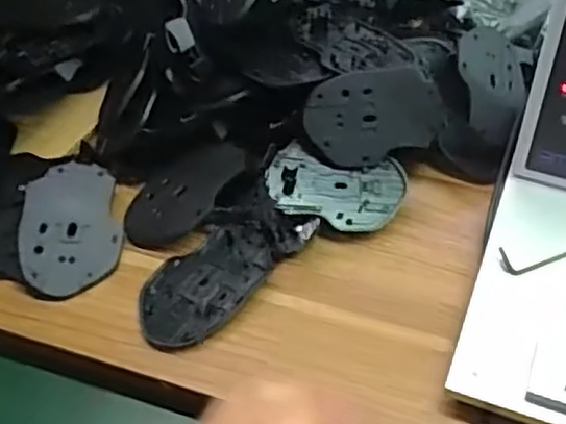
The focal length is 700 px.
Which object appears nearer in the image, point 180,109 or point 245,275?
point 245,275

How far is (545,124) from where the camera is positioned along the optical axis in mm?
516

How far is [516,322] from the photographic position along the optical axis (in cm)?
46.5

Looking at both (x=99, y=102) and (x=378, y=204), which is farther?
(x=99, y=102)

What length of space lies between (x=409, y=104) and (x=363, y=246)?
0.122 m

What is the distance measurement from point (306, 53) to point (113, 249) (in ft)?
0.737

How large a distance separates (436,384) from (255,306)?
0.457 ft

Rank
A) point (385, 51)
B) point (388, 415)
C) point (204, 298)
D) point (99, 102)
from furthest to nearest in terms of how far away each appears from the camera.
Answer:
point (99, 102), point (385, 51), point (204, 298), point (388, 415)

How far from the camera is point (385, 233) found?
56.6 cm

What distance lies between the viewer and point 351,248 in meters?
0.554

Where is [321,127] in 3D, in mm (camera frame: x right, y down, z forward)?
(31, -67, 554)

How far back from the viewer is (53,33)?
0.698m

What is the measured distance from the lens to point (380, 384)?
457mm

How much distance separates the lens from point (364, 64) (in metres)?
0.572

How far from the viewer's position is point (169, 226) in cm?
57.0

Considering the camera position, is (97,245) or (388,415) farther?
(97,245)

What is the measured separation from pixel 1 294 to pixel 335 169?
10.64 inches

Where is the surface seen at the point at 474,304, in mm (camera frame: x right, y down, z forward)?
(133, 64, 479)

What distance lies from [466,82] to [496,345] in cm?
23.2

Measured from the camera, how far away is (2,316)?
52.9cm

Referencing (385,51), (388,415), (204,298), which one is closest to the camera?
(388,415)

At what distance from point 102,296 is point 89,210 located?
7.3 centimetres

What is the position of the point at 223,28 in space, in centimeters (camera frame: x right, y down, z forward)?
(-5.0, -15.5, 59.3)
